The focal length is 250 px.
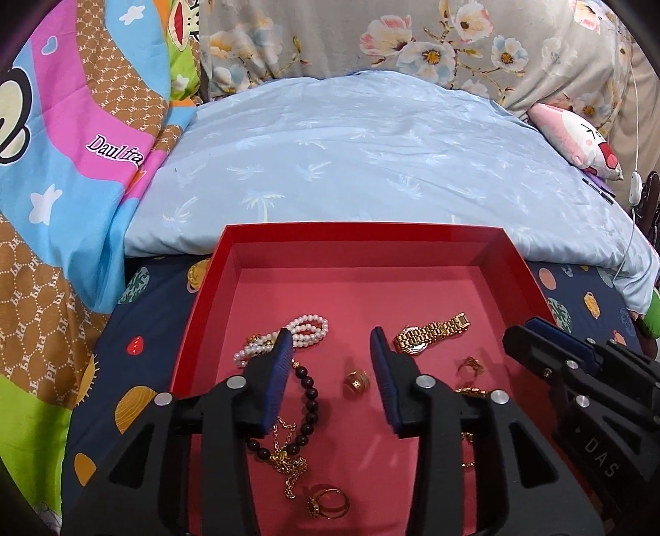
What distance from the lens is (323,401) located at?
14.4cm

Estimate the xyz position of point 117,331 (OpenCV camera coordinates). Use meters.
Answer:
(-0.200, 0.060, 0.170)

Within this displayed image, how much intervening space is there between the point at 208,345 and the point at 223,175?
0.203 m

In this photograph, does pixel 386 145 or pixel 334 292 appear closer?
pixel 334 292

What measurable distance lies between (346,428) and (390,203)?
194mm

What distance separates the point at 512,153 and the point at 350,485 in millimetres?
604

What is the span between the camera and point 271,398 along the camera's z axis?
0.073m

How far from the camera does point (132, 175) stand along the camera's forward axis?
0.782 feet

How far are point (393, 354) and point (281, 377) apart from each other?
0.044 meters

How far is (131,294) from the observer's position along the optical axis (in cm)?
20.1

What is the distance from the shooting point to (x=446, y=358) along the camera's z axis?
0.162 meters

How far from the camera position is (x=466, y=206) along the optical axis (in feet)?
0.765

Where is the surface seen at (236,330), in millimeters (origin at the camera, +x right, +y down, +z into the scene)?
(-70, 47, 176)

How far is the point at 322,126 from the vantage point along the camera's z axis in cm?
38.0

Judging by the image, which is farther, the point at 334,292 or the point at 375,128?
the point at 375,128

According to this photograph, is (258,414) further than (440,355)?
No

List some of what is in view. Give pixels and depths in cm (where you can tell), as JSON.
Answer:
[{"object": "dark bead bracelet", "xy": [310, 407]}, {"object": "gold watch", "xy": [429, 332], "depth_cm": 17.0}, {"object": "setting", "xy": [328, 503]}, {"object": "thin gold chain", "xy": [289, 462]}, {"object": "white pearl bracelet", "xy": [305, 330]}, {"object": "small gold ring", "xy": [357, 379]}]

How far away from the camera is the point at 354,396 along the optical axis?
147 mm
